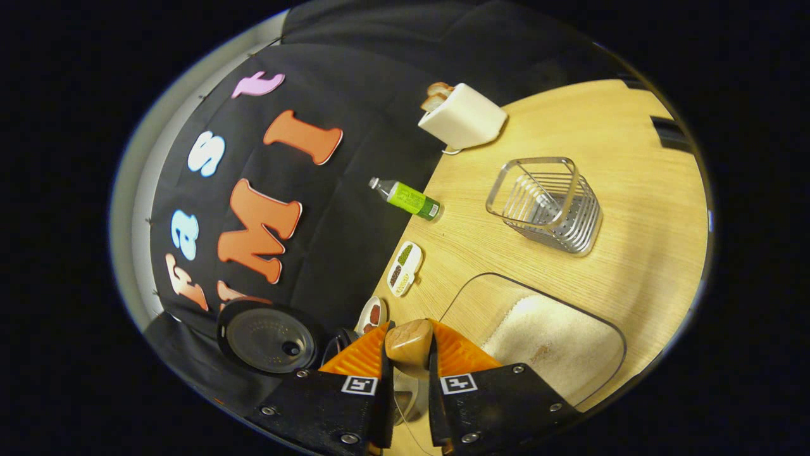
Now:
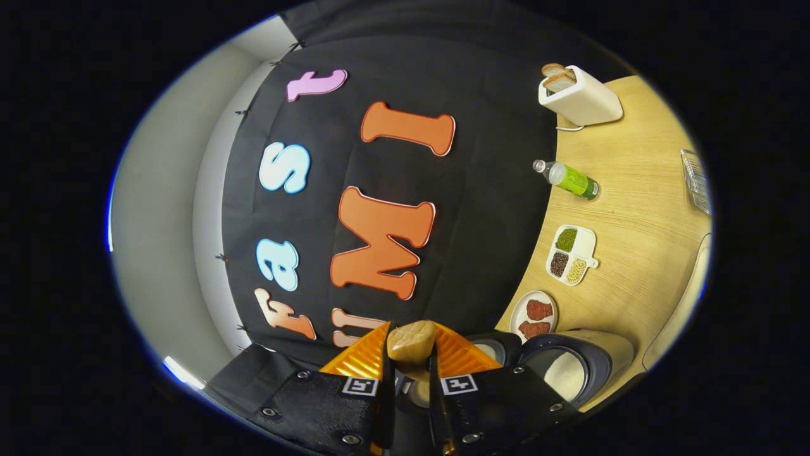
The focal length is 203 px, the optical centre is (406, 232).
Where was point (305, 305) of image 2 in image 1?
[199, 275]
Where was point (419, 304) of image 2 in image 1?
[284, 290]
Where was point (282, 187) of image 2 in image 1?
[200, 170]
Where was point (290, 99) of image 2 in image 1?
[233, 95]
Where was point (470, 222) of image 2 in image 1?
[328, 225]
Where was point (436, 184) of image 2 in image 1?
[310, 187]
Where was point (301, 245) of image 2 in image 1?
[202, 220]
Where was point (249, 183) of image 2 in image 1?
[180, 161]
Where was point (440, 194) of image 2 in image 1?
[311, 196]
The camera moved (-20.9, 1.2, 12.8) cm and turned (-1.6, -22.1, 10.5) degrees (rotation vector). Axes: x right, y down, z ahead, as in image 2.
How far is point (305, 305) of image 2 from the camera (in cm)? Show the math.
In image 1: (199, 275)
Lens distortion: too large to triangulate
Estimated depth: about 71.8 cm
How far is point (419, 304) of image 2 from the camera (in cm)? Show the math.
In image 1: (284, 290)
Lens distortion: too large to triangulate
Estimated depth: about 69.8 cm
